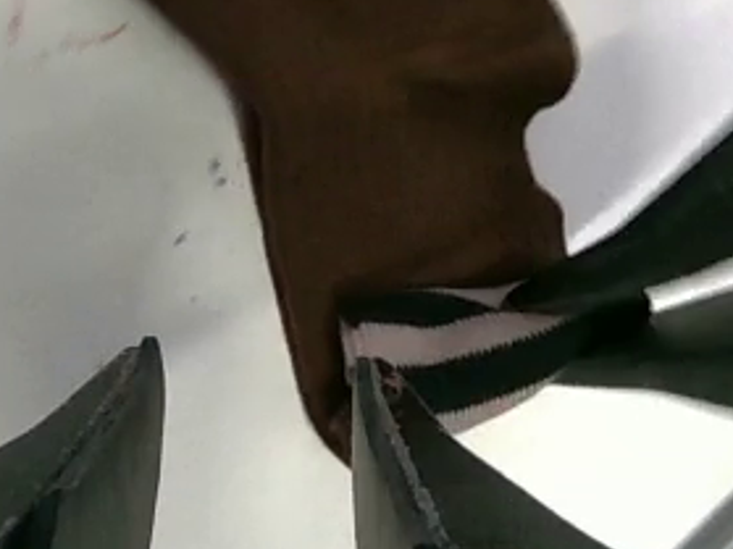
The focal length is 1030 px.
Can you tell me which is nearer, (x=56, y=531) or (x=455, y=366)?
(x=56, y=531)

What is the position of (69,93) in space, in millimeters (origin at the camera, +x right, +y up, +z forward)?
(-57, 35, 192)

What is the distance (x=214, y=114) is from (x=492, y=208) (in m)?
0.079

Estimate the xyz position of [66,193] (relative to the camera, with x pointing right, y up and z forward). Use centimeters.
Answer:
(-5.8, 1.6, 19.4)

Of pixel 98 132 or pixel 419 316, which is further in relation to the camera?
pixel 419 316

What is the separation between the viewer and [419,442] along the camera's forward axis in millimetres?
108

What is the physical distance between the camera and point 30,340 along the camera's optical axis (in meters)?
0.193

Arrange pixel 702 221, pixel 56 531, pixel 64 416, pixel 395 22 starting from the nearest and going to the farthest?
1. pixel 56 531
2. pixel 64 416
3. pixel 702 221
4. pixel 395 22

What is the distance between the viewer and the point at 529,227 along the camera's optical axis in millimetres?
265

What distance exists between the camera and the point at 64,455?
0.326ft

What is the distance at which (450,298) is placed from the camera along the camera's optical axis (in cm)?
24.1

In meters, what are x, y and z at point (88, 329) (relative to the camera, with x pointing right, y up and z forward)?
(-0.055, -0.011, 0.200)

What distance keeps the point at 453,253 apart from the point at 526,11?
65 millimetres

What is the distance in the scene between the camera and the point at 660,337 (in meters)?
0.216

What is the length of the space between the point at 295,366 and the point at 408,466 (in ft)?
0.441

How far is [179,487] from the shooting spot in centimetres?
21.9

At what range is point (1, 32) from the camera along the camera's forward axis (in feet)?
0.598

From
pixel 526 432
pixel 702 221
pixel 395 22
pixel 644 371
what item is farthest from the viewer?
pixel 526 432

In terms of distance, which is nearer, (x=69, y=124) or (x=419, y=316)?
(x=69, y=124)

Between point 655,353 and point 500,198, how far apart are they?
64 mm

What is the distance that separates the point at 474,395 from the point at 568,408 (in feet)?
0.263

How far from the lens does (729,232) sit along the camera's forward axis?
0.595 feet

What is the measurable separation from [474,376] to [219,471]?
0.059 m
